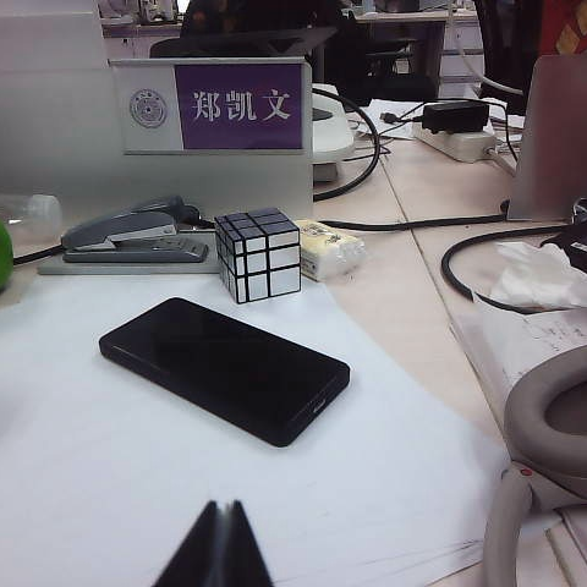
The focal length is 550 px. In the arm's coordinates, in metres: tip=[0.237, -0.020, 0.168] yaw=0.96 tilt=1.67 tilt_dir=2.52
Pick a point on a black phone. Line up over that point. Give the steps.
Black phone: pixel (224, 367)
Spot straight below the gripper: below the image
Error right in the image ≈ -0.035 m
Error up in the image ≈ 0.237 m
Image right, in the arm's axes = (cos(yaw), sin(yaw)) = (cos(0.96), sin(0.96)) = (0.574, 0.819)
Image up, in the arm's axes = (-sin(yaw), cos(yaw)) = (-0.819, 0.574)
Move = error right × image right + error up × image up = -0.035 × (0.574, 0.819) + 0.237 × (-0.819, 0.574) = (-0.214, 0.107) m
New position = tip + move = (0.237, -0.020) + (-0.214, 0.107) = (0.023, 0.087) m
Distance to move = √((-0.214)² + 0.107²) = 0.239 m
Already lined up (within 0.02 m)? 0.239 ≥ 0.02, so no
